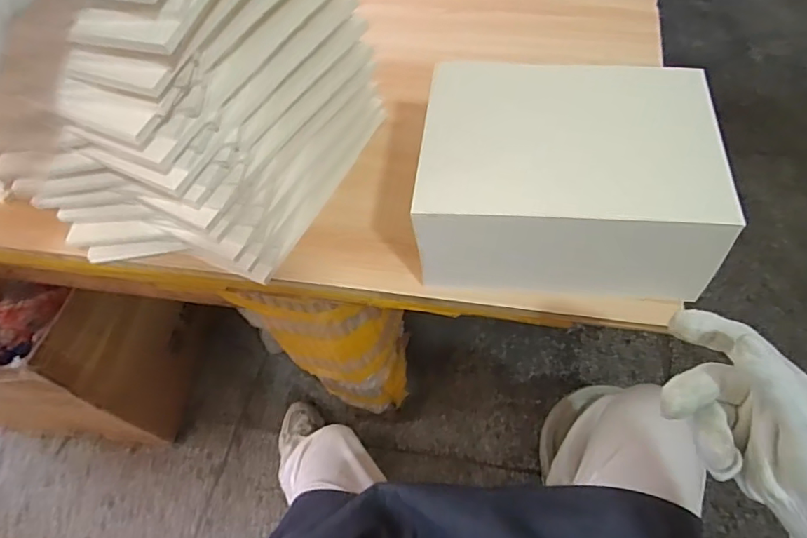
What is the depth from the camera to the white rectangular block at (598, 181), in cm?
53.0
